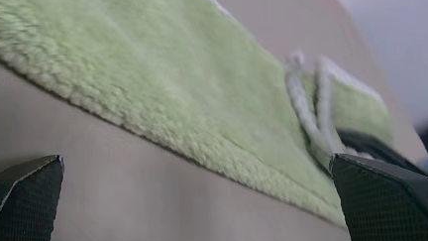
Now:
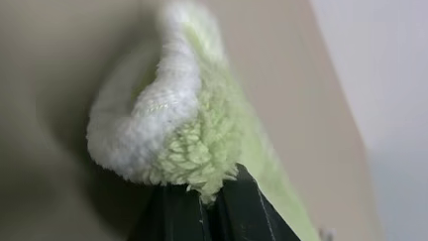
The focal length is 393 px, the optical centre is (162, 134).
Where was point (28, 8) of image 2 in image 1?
out of view
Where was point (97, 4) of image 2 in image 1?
out of view
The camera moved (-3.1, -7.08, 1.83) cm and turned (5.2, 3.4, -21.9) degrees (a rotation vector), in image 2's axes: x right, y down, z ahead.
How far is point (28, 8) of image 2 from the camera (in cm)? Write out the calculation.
Same point in image 1: out of view, so can't triangulate
Depth by eye ≈ 9.7 cm
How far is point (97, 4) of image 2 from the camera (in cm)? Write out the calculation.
Same point in image 1: out of view, so can't triangulate
Depth by eye ≈ 12.1 cm
